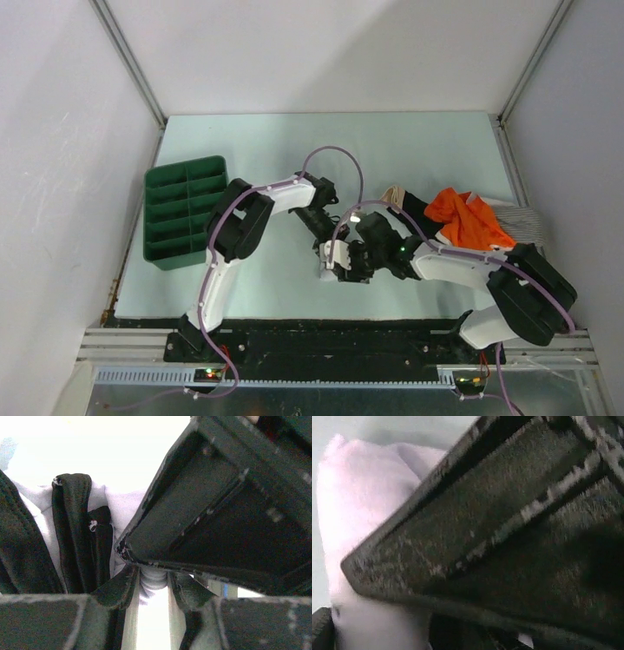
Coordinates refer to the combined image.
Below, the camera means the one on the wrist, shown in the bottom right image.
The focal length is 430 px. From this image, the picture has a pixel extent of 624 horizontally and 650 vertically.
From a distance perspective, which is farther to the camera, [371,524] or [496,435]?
[371,524]

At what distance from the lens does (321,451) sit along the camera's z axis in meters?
0.160

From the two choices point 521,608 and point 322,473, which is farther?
point 322,473

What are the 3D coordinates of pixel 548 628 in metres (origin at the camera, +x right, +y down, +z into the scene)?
(0.019, 0.023, 0.106)

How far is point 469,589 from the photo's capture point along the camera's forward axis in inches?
4.47

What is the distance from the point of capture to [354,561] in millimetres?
124

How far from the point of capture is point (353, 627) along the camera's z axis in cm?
12.5

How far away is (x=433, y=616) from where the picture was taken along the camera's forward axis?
145 mm

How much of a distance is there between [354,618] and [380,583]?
0.58 inches

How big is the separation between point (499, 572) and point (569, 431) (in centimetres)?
3.7

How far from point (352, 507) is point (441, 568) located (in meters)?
0.040

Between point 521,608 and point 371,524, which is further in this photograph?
point 371,524

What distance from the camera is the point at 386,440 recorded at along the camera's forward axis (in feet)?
0.553

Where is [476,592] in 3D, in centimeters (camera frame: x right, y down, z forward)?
(0.2, 1.6, 11.3)

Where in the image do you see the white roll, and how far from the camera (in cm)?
(373, 625), 12.4 cm

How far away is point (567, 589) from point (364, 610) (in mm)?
58

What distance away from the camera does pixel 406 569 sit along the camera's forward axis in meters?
0.118

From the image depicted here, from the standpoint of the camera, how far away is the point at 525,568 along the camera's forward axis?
4.29 inches
